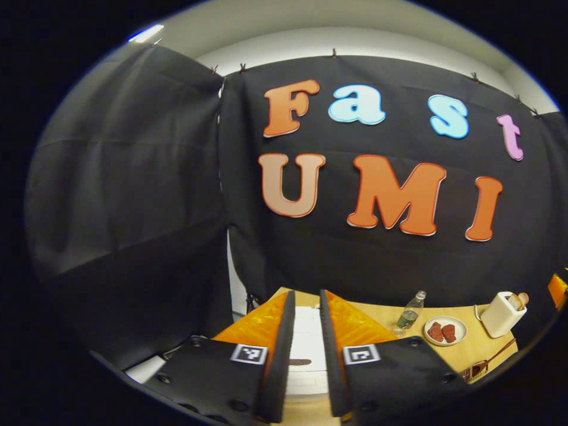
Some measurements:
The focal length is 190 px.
Input: Estimate the distance from the camera to the point at <325, 182>. Give it in cm. Number only.
Output: 73.8
Input: Estimate the distance from the camera to the point at <155, 202>. Give it in cm. Number only.
Output: 61.4
Input: Estimate the distance from the camera to the point at <184, 277>. Give it in cm. Number only.
Output: 76.9
Input: Estimate the distance from the camera to the point at <236, 101>. Give it in cm. Number only.
Output: 94.0
Input: Estimate the distance from the camera to the point at <174, 235>. Give it in cm. Number only.
Output: 69.6
Input: Estimate the distance from the camera to the point at <412, 108>. Give it in cm. Number only.
Output: 51.2
